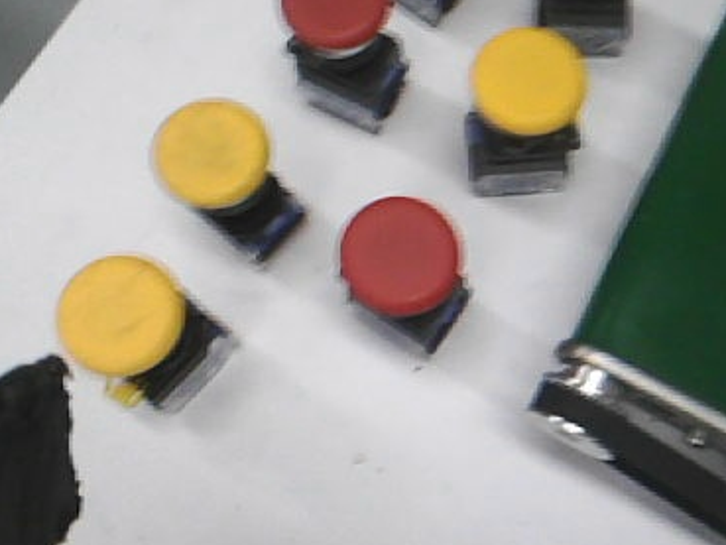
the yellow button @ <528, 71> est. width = 1.4 inches
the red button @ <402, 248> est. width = 1.4 inches
